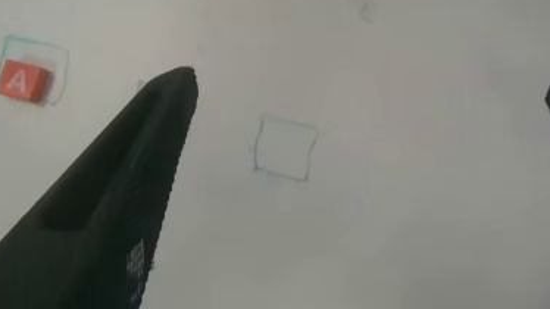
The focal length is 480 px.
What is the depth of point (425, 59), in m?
0.43
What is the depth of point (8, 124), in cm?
40.4
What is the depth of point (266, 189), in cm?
40.9
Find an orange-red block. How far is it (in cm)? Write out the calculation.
Position in the image: (22, 81)
Edges: (18, 98), (29, 65)
Span in pixels = √((29 − 18)² + (98 − 65)²) = 35 px
Physical span ≈ 2.9 cm
Distance = focal length × physical span / span in pixels = 480 × 2.9 / 35 = 39.8 cm
